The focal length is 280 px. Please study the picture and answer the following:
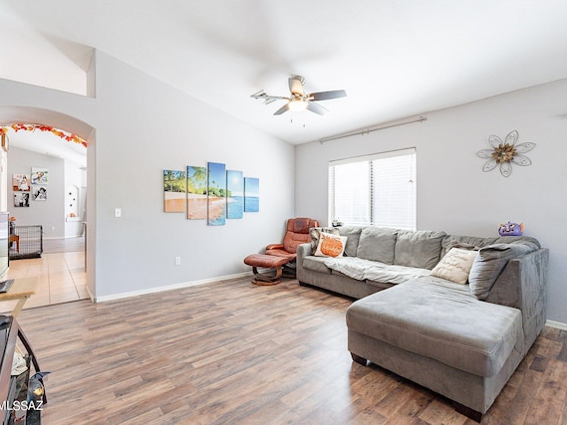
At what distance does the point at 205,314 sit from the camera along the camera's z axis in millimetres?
3254

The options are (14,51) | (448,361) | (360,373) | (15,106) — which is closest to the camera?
(448,361)

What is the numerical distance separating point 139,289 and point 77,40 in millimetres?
3274

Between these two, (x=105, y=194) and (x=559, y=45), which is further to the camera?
(x=105, y=194)

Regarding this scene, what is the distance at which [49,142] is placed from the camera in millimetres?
7668

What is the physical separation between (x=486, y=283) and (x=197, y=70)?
396 centimetres

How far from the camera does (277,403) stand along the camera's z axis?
1803 millimetres

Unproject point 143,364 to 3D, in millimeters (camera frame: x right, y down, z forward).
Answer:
(-1111, 1211, 2202)

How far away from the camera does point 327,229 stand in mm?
4783

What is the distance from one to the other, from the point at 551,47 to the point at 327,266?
321cm

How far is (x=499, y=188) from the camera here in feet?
11.1

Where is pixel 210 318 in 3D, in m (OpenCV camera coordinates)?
(-0.82, 1.19, 3.12)

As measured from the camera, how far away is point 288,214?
591cm

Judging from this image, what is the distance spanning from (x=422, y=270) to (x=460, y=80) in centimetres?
224

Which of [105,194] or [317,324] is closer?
[317,324]

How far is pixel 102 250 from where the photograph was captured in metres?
3.58

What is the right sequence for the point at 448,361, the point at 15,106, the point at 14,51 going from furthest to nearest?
1. the point at 14,51
2. the point at 15,106
3. the point at 448,361

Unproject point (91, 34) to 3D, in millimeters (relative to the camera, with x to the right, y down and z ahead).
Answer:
(-2275, -2106, 3254)

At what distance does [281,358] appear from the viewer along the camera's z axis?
7.66ft

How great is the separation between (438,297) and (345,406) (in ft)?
3.99

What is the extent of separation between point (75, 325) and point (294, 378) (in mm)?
2398

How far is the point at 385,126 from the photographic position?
14.6 feet
